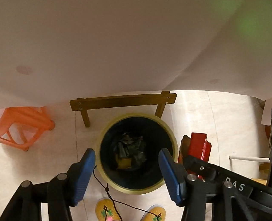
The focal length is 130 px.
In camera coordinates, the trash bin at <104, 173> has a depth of 314 mm.
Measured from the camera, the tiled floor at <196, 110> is 698 mm away.
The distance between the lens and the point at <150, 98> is 491 mm.
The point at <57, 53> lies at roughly 63 mm from the camera.
